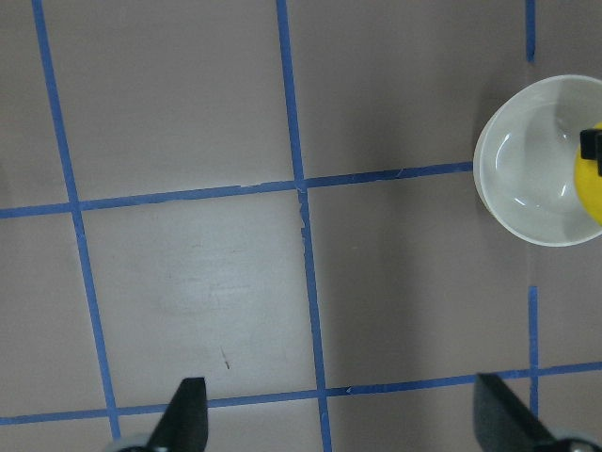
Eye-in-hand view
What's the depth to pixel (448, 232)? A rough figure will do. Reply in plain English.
The depth is 0.47 meters.

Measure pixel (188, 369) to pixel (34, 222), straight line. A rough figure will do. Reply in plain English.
My estimate is 0.23 meters.

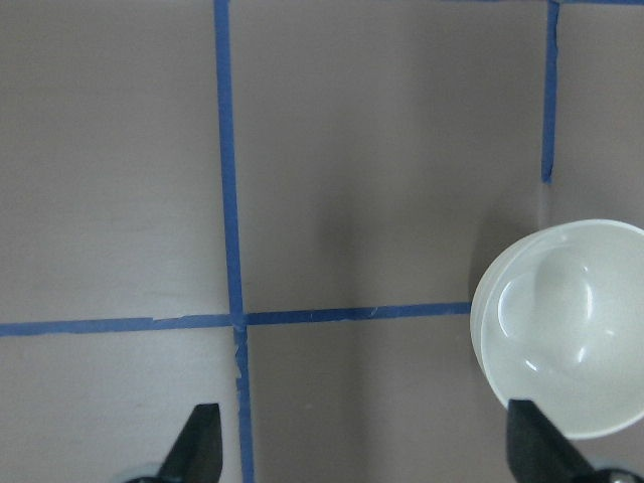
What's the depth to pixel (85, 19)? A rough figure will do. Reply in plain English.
The depth is 0.32 meters.

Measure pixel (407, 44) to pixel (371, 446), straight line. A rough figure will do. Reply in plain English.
My estimate is 0.31 meters.

